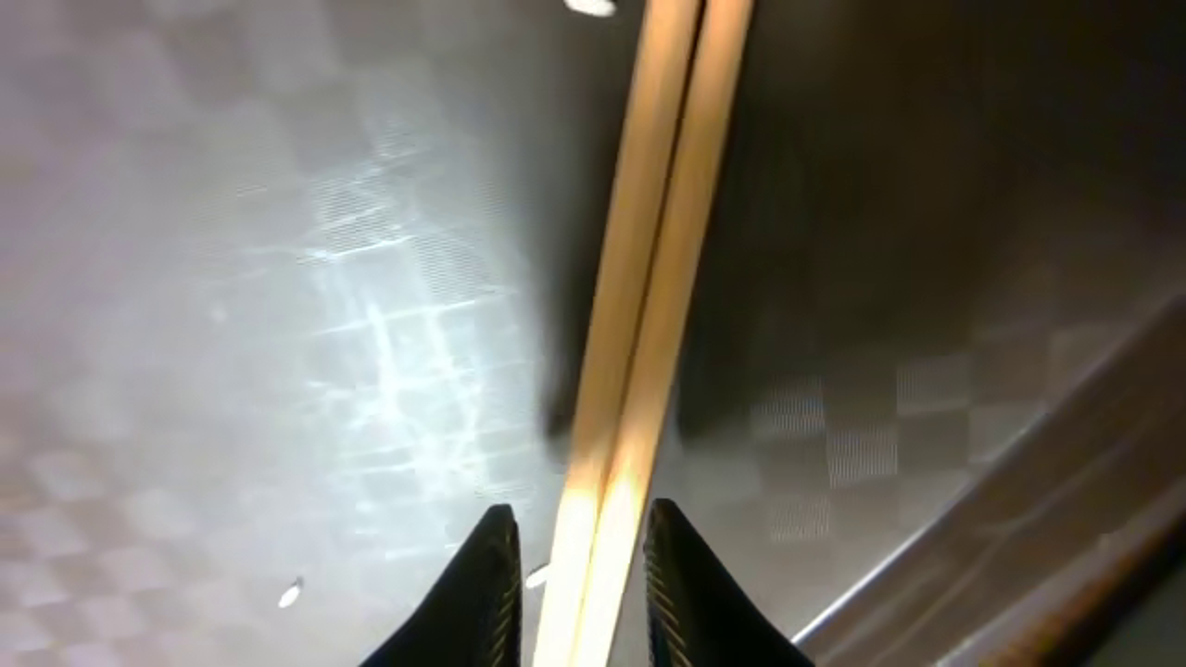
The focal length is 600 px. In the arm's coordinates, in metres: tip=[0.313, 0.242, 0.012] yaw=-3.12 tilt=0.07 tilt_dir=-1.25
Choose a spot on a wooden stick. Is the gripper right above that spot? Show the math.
Wooden stick: at (595, 401)
Where the gripper would land: (587, 503)
Error right in the picture ≈ 0.001 m
Error up in the picture ≈ 0.020 m
Picture right, in the arm's axes = (cos(yaw), sin(yaw)) = (cos(-3.12), sin(-3.12)) = (-1.000, -0.022)
Picture up, in the arm's axes = (-sin(yaw), cos(yaw)) = (0.022, -1.000)
Move = error right × picture right + error up × picture up = 0.001 × (-1.000, -0.022) + 0.020 × (0.022, -1.000) = (-0.001, -0.020) m
Target = tip + move = (0.313, 0.242) + (-0.001, -0.020) = (0.312, 0.222) m
Distance to move = √((-0.001)² + (-0.020)²) = 0.02002 m
Lined up (within 0.02 m)? 0.02002 ≥ 0.02, so no
